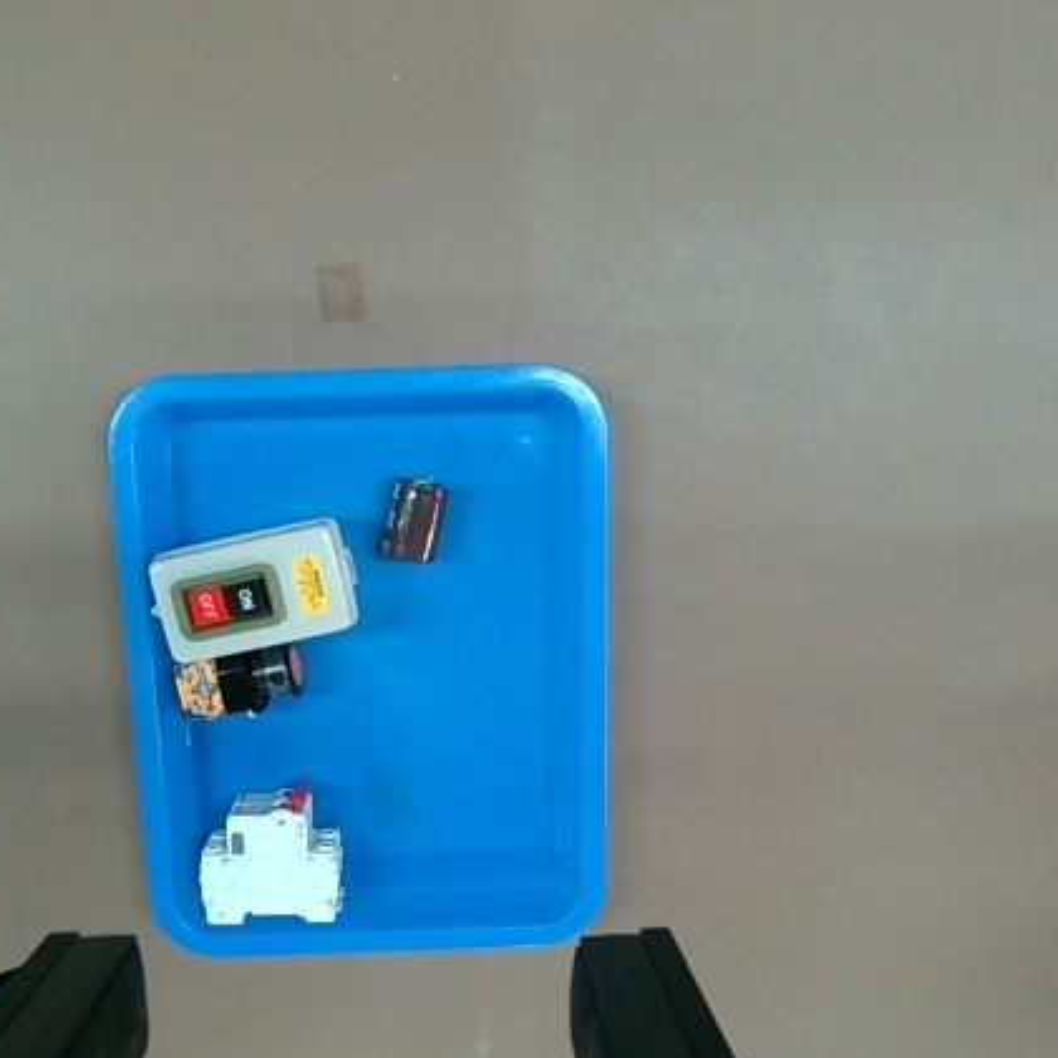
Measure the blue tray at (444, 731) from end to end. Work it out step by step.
True size ≈ 32.9 cm
Edge pixels: (356, 372), (372, 951)
Size in the image = √((372 - 356)² + (951 - 372)²) = 579 px
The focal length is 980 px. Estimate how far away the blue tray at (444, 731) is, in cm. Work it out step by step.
Distance from the camera = focal length × true size / size in the image = 980 × 32.9 / 579 = 55.7 cm
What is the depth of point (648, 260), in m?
0.525
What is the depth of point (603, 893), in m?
0.567
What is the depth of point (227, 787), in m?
0.581
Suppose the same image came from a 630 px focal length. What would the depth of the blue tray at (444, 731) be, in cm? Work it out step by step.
Distance from the camera = focal length × true size / size in the image = 630 × 32.9 / 579 = 35.8 cm
